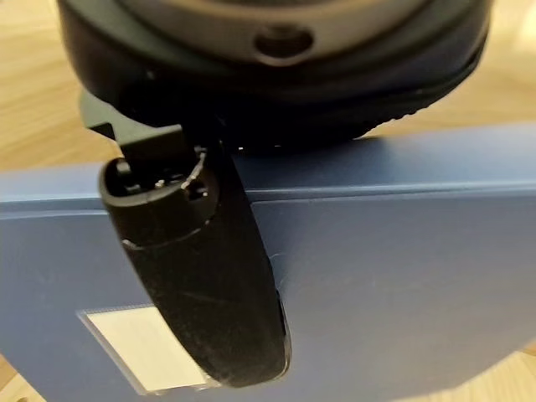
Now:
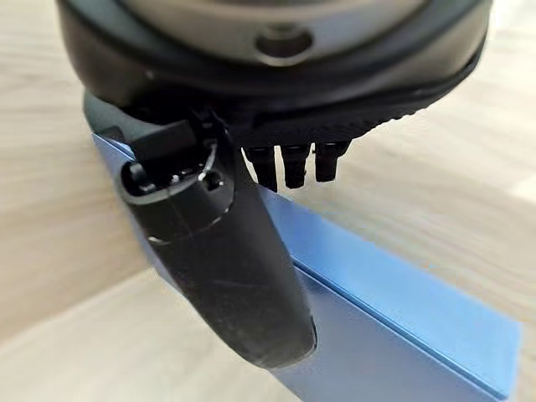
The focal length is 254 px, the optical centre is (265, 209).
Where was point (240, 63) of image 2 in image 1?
on the gripper
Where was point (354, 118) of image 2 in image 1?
on the gripper
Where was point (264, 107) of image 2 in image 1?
on the gripper
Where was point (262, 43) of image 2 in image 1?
on the gripper
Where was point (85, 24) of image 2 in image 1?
on the gripper
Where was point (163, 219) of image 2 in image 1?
on the gripper
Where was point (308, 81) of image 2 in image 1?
on the gripper
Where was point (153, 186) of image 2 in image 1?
on the gripper
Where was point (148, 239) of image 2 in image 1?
on the gripper
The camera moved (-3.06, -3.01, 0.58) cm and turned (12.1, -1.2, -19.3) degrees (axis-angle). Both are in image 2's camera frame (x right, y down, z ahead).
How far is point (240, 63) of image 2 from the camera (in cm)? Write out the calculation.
Match in image 1: it moves with the camera, so can't triangulate
Depth by eye ~ 4.8 cm
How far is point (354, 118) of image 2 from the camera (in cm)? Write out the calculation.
Match in image 1: it moves with the camera, so can't triangulate
Depth by eye ~ 6.3 cm
